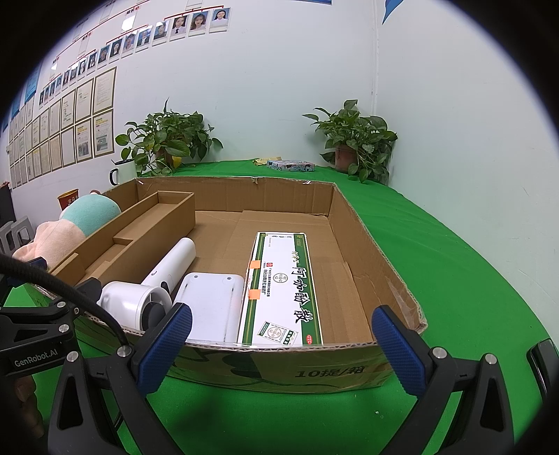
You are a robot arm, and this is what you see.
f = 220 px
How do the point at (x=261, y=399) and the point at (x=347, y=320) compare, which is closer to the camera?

The point at (x=261, y=399)

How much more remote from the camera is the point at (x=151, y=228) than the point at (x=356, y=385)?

3.3 in

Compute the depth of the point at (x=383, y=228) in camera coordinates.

16.6 in

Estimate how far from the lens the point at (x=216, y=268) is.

10.0 in

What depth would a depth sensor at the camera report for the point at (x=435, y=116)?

18.9 in

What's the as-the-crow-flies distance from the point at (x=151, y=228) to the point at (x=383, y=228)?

16.6 in

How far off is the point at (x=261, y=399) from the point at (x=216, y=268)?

6.6 in

